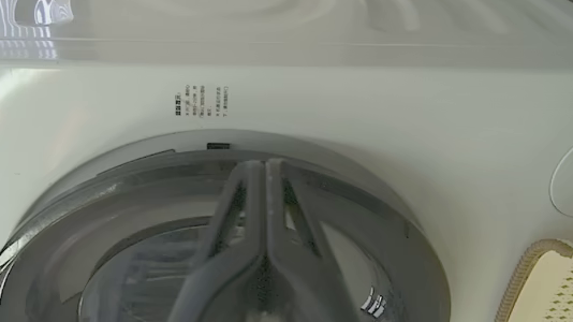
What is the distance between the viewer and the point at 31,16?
47.7 centimetres

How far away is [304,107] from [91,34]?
201 mm

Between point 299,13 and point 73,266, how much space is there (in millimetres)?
321

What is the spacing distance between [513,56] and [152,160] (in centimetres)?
32.0

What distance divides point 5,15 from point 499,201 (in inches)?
19.99

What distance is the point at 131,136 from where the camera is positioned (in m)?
0.443

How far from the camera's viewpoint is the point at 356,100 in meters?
0.442

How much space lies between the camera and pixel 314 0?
0.544 m

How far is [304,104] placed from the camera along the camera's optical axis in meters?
0.440

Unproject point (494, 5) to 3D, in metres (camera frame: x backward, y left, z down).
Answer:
(-0.557, -0.222, -0.165)

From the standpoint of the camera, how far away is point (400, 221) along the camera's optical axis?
461 millimetres

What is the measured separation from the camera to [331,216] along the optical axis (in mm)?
451

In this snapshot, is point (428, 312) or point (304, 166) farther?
point (428, 312)

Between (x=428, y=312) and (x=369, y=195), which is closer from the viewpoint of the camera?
(x=369, y=195)

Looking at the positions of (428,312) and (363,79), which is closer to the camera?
(363,79)

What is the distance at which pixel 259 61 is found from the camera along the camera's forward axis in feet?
1.377

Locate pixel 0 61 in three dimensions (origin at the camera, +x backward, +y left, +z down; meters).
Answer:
(-0.400, 0.230, -0.079)

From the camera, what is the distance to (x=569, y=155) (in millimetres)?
496

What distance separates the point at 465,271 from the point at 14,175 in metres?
0.449

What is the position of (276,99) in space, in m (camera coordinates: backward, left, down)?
(-0.434, 0.008, -0.051)

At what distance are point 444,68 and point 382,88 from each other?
5.3cm
